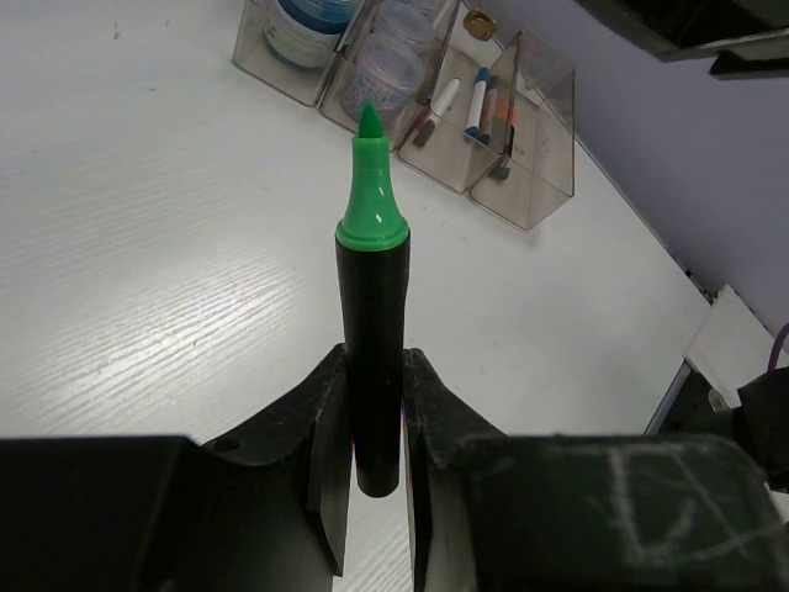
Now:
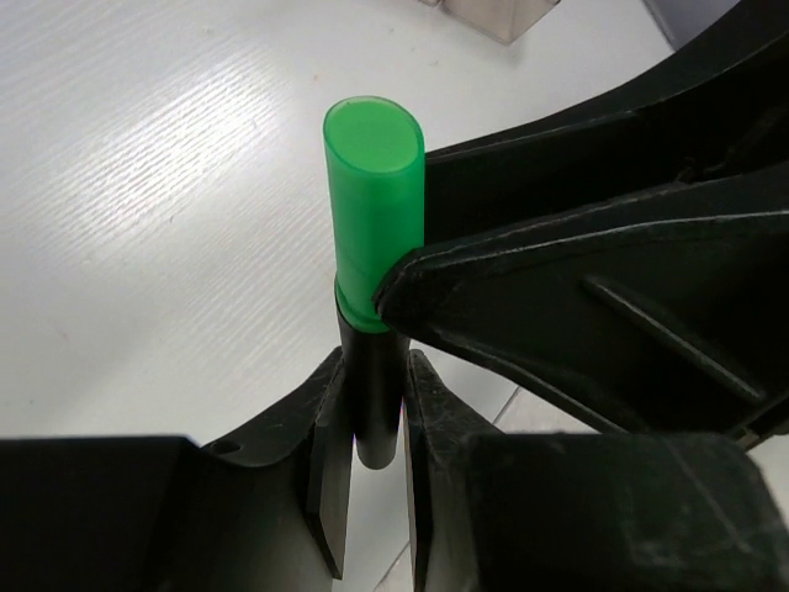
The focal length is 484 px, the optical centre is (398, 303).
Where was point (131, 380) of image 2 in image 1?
hidden
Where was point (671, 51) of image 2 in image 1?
[667, 256]
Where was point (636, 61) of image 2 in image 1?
[639, 260]
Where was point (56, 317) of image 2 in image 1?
[37, 427]
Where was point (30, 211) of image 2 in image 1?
[52, 312]
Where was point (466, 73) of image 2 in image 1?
[489, 250]
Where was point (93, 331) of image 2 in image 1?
hidden
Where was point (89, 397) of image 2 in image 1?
hidden
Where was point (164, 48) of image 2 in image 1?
[223, 194]
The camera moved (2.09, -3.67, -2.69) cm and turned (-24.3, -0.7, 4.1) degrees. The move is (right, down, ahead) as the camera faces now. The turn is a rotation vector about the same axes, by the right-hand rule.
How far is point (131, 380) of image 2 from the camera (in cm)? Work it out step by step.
In image 1: hidden, so can't triangulate
Depth ≈ 28.1 cm
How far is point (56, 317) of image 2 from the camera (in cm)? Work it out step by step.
In image 1: (37, 427)
Lens distortion: small
Without the rotation = (37, 427) rotated by (24.3, 0.7, -4.1) degrees = (58, 243)
Shift in y = 243 - 317 = -74 px
Pixels from centre = 243 - 303 = -60 px
Depth = (focal length · move down - pixels from centre · move ahead) / shift = (484 · (-3.67) - (-60) · (-2.69)) / (-74) = (-1776.28 - 161.4) / (-74) = -1937.68 / (-74) = 26.2 cm
